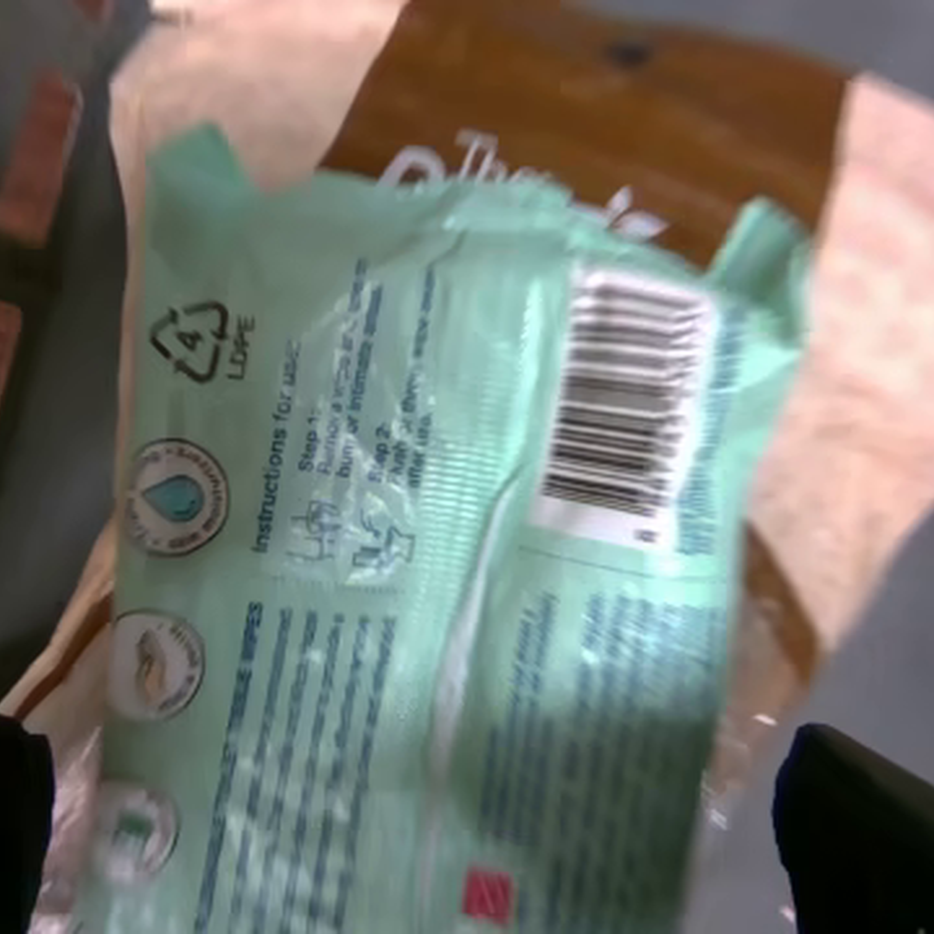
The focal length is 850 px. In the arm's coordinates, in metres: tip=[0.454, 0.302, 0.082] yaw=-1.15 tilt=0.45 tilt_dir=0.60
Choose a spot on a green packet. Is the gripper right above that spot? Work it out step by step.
Green packet: pixel (460, 390)
Spot straight below the gripper: (389, 764)
Offset right in the picture ≈ 0.008 m
Offset up in the picture ≈ 0.042 m
Picture right, in the arm's axes = (cos(yaw), sin(yaw)) = (cos(-1.15), sin(-1.15)) = (0.408, -0.913)
Picture up, in the arm's axes = (-sin(yaw), cos(yaw)) = (0.913, 0.408)
Move = offset right × picture right + offset up × picture up = 0.008 × (0.408, -0.913) + 0.042 × (0.913, 0.408) = (0.042, 0.010) m
New position = tip + move = (0.454, 0.302) + (0.042, 0.010) = (0.496, 0.312) m
Length of the move = √(0.042² + 0.010²) = 0.043 m
Lined up (within 0.02 m)? 0.043 ≥ 0.02, so no
